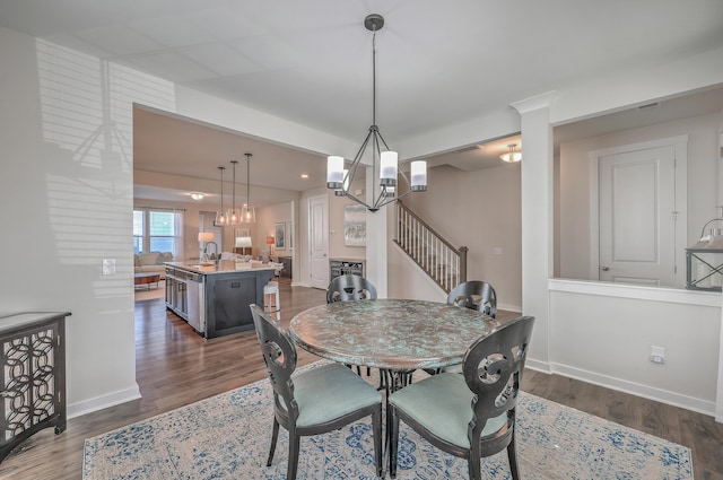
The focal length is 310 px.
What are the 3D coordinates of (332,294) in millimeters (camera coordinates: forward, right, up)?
(2680, -251, -473)

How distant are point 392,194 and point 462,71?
1.14m

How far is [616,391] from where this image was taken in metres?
2.55

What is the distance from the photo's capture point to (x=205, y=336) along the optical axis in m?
3.93

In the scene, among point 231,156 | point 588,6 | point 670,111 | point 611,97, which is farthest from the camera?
point 231,156

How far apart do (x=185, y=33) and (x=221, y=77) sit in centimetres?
53

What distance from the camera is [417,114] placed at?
3342mm

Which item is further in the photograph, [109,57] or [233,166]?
[233,166]

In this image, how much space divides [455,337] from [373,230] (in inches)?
116

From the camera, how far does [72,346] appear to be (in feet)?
7.20

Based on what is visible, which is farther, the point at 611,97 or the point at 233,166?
the point at 233,166

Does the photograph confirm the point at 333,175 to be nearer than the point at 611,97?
Yes

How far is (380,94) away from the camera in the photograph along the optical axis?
2.87 metres

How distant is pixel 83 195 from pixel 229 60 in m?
1.47

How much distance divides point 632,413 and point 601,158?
2.86 meters

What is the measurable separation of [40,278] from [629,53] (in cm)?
446

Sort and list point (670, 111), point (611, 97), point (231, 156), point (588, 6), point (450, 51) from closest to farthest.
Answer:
1. point (588, 6)
2. point (450, 51)
3. point (611, 97)
4. point (670, 111)
5. point (231, 156)

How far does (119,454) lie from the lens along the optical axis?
1782 mm

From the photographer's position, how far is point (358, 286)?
2.81 metres

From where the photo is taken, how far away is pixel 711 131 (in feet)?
10.2

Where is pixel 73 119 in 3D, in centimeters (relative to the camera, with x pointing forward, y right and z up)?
(221, -207, 87)

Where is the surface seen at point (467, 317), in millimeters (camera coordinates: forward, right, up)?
(1997, 686, -507)

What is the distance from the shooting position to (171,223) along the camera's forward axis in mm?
10789
